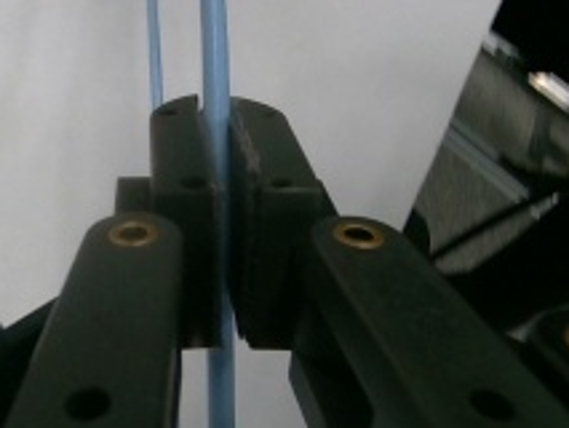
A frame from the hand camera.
**Is it the point at (329, 25) or the point at (145, 159) that's farther from the camera?**
The point at (329, 25)

**Check which of the point at (369, 119) and the point at (297, 282) is farther from the camera.**
The point at (369, 119)

**Depth to the point at (535, 68), please. Give it in cm.**
Around 179.7 centimeters

**Between the point at (474, 215) and the point at (156, 30), which is further from where the shot was taken?**
The point at (474, 215)

